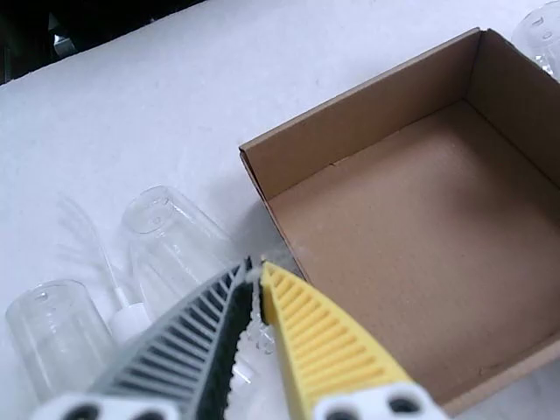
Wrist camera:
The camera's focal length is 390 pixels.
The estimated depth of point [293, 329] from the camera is 10.3 centimetres.
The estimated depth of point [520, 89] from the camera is 22.5 centimetres.
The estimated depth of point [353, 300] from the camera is 22.3 centimetres.
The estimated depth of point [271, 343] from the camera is 21.7 centimetres.
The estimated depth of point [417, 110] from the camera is 26.7 centimetres.
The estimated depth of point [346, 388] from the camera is 8.4 centimetres.
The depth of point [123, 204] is 29.0 centimetres.
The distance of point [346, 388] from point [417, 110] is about 22.6 centimetres.
